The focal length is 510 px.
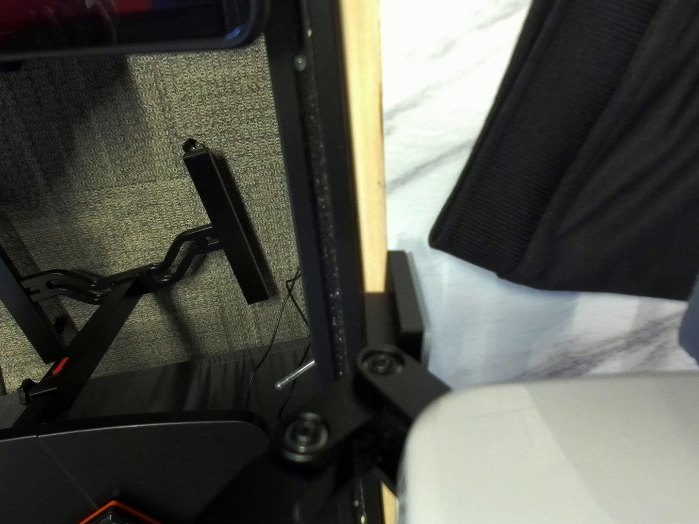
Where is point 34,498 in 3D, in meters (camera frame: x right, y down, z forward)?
(-0.287, 0.215, 0.458)

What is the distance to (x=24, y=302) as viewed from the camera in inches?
41.20

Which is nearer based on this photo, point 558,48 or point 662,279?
point 558,48

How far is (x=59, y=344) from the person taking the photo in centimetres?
110.3

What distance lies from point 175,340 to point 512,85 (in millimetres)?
1191

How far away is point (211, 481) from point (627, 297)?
419 millimetres

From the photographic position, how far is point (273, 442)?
0.316ft

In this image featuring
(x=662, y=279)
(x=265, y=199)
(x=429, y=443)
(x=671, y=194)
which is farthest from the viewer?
(x=265, y=199)

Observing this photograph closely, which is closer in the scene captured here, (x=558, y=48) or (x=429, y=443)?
(x=429, y=443)

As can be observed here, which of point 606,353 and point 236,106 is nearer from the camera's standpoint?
point 606,353

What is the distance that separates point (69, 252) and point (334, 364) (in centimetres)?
105.3

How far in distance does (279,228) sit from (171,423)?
709 mm

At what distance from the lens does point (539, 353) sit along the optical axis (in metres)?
0.203

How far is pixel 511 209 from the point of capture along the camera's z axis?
161 mm

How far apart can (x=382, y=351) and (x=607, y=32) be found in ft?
0.362

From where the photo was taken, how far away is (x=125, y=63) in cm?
90.9

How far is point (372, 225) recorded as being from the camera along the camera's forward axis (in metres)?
0.169

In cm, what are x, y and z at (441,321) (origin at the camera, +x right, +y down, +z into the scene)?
(3.4, 2.2, 18.6)

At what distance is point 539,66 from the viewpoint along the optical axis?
145 mm

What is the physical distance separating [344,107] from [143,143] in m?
0.937

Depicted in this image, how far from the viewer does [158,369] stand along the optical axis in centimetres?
123.2

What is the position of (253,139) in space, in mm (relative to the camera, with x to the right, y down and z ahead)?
(-191, -242, 1012)

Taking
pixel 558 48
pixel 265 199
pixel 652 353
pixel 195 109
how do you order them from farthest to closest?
1. pixel 265 199
2. pixel 195 109
3. pixel 652 353
4. pixel 558 48
